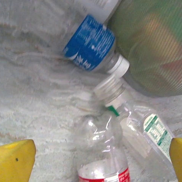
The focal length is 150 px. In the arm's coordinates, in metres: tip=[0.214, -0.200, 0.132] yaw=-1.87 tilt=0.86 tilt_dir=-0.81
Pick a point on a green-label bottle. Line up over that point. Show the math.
Green-label bottle: pixel (149, 132)
Going straight down, the gripper lands at: (56, 140)
Offset right in the picture ~ 0.104 m
Offset up in the picture ~ 0.009 m
Picture right, in the arm's axes = (cos(yaw), sin(yaw)) = (cos(-1.87), sin(-1.87)) = (-0.295, -0.956)
Picture up, in the arm's axes = (-sin(yaw), cos(yaw)) = (0.956, -0.295)
Move = offset right * picture right + offset up * picture up = 0.104 * (-0.295, -0.956) + 0.009 * (0.956, -0.295) = (-0.022, -0.102) m
Target = tip + move = (0.214, -0.200) + (-0.022, -0.102) = (0.192, -0.302) m
Length of the move = sqrt((-0.022)**2 + (-0.102)**2) = 0.104 m
Already lined up (within 0.02 m)? 0.104 >= 0.02, so no
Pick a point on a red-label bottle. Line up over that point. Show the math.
Red-label bottle: pixel (99, 140)
Going straight down, the gripper lands at: (56, 140)
Offset right in the picture ~ 0.038 m
Offset up in the picture ~ 0.000 m
Picture right, in the arm's axes = (cos(yaw), sin(yaw)) = (cos(-1.87), sin(-1.87)) = (-0.295, -0.956)
Picture up, in the arm's axes = (-sin(yaw), cos(yaw)) = (0.956, -0.295)
Move = offset right * picture right + offset up * picture up = 0.038 * (-0.295, -0.956) + 0.000 * (0.956, -0.295) = (-0.011, -0.036) m
Target = tip + move = (0.214, -0.200) + (-0.011, -0.036) = (0.203, -0.236) m
Length of the move = sqrt((-0.011)**2 + (-0.036)**2) = 0.038 m
Already lined up (within 0.02 m)? 0.038 >= 0.02, so no
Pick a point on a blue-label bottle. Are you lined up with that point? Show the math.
Blue-label bottle: pixel (90, 43)
Going straight down, the gripper lands at: (56, 140)
Offset right in the picture ~ 0.014 m
Offset up in the picture ~ 0.109 m
Picture right, in the arm's axes = (cos(yaw), sin(yaw)) = (cos(-1.87), sin(-1.87)) = (-0.295, -0.956)
Picture up, in the arm's axes = (-sin(yaw), cos(yaw)) = (0.956, -0.295)
Move = offset right * picture right + offset up * picture up = 0.014 * (-0.295, -0.956) + 0.109 * (0.956, -0.295) = (0.100, -0.046) m
Target = tip + move = (0.214, -0.200) + (0.100, -0.046) = (0.314, -0.246) m
Length of the move = sqrt(0.100**2 + (-0.046)**2) = 0.110 m
Lined up (within 0.02 m)? 0.110 >= 0.02, so no
